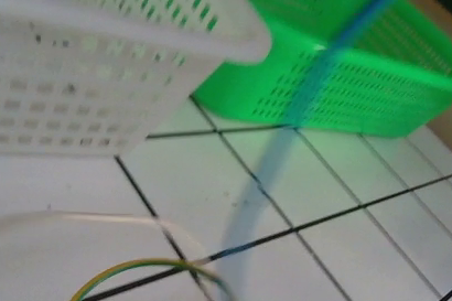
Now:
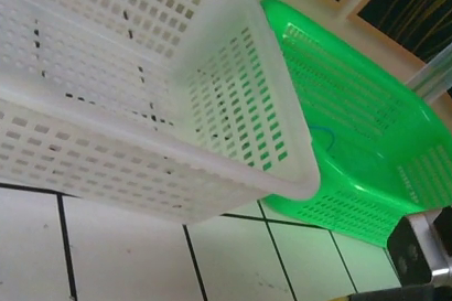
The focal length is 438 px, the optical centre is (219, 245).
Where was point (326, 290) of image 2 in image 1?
[315, 196]
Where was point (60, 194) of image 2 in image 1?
out of view
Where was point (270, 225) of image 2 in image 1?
[225, 136]
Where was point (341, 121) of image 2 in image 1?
[271, 9]
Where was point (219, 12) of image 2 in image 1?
out of view
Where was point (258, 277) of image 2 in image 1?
[229, 198]
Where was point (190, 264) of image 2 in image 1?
[138, 203]
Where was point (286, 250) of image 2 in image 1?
[253, 160]
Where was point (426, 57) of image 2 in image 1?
out of view
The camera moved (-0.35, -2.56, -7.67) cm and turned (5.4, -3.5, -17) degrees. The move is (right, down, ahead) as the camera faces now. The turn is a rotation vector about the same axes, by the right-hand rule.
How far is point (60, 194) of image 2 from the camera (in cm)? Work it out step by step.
Match in image 1: out of view, so can't triangulate
Depth ≈ 29.7 cm
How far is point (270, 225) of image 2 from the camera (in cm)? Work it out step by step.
Match in image 1: (225, 136)
Lens distortion: small
With the camera's turn undone = (225, 136) rotated by (-5.4, 3.5, 17) degrees = (276, 188)
Parallax in y = 188 - 225 = -37 px
Pixels from centre = 188 - 245 = -57 px
Depth = (focal length · move down - pixels from centre · move ahead) / parallax = (438 · (-2.56) - (-57) · (-7.67)) / (-37) = (-1121.28 - 437.19) / (-37) = -1558.47 / (-37) = 42.1 cm
